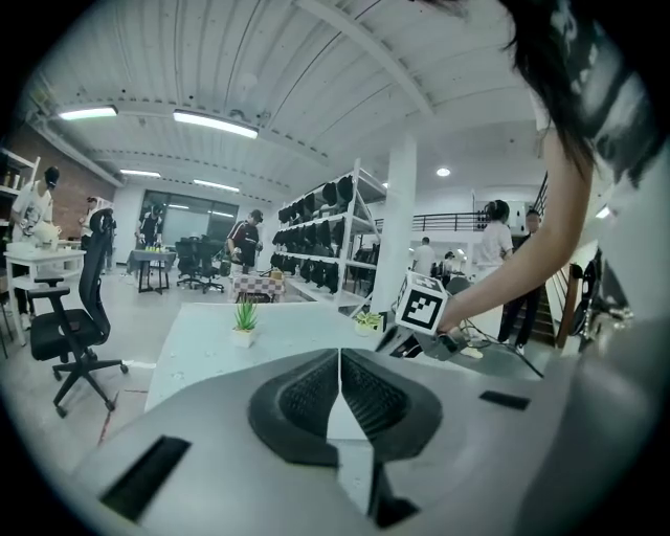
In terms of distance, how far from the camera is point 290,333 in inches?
17.95

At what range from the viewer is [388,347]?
0.269 metres

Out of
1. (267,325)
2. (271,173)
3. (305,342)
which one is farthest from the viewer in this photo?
(271,173)

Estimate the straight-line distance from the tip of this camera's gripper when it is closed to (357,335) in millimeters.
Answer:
447

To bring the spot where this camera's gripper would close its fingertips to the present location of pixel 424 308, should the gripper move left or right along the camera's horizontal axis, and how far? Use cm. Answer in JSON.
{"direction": "right", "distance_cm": 12.5}

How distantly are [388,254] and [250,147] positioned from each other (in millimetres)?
3182

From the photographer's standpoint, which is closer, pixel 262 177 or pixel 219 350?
pixel 219 350

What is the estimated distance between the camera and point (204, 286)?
2.766 metres

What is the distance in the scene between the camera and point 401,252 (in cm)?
152.2

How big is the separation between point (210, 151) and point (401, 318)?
4255mm

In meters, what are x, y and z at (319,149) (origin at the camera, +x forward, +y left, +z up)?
(2.394, 0.287, 2.111)

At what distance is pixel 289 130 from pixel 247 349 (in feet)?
9.549

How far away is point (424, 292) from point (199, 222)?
6.021 metres

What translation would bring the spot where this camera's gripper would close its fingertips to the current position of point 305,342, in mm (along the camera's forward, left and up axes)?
(307, 95, -157)

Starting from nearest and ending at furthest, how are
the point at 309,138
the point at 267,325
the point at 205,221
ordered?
the point at 267,325, the point at 309,138, the point at 205,221

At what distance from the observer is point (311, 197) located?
1891mm

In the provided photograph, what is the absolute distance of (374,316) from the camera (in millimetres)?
520

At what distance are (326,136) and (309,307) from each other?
8.631ft

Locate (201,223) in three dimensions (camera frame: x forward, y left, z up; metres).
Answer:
(4.026, 4.272, 1.431)

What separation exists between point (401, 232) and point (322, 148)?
2.141 m

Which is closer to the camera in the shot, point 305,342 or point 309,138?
point 305,342

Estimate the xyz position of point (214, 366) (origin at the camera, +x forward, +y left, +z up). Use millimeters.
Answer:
(237, 242, -196)

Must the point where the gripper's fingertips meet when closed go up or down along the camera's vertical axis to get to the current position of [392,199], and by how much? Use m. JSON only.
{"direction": "up", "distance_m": 0.784}

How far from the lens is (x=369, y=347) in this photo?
0.443 m

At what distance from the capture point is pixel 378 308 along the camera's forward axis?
60.92 inches

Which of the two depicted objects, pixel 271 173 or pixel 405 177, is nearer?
pixel 405 177

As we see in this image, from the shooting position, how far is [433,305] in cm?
21.2
